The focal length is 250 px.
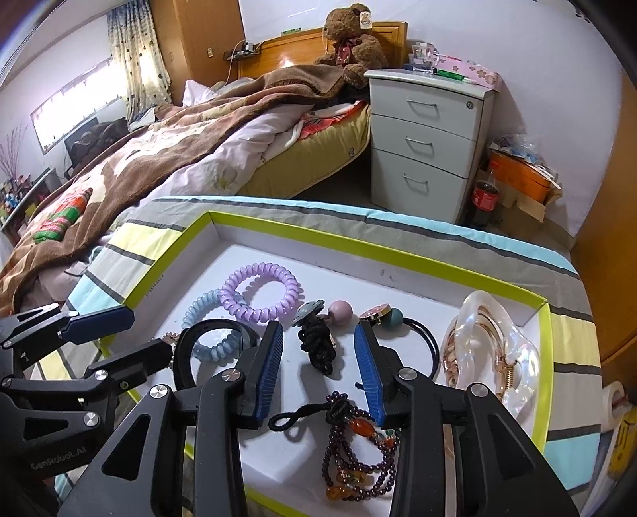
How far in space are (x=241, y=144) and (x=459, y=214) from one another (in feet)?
2.53

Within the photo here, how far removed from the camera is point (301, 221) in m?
0.22

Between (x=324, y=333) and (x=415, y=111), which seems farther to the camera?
(x=415, y=111)

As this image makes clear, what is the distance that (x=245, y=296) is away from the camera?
0.568ft

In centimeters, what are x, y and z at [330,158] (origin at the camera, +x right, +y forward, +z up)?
(4.4, 76.1, 36.1)

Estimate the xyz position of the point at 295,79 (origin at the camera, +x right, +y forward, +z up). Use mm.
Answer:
(-82, 743, 729)

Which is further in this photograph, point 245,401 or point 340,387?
point 340,387

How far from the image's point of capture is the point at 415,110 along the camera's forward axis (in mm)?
621

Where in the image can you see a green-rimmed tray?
(546, 358)

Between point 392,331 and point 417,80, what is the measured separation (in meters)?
0.77

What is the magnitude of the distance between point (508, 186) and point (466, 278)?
0.91 metres

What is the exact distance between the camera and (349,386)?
4.97 inches

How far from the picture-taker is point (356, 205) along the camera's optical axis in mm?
1038

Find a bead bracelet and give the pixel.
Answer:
[358,453]

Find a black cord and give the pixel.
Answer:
(319, 346)

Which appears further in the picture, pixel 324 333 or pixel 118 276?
pixel 118 276

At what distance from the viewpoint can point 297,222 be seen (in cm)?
22.1

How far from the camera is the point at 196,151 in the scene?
58.4 cm

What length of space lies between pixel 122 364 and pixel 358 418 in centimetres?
12.0

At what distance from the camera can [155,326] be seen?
161 millimetres
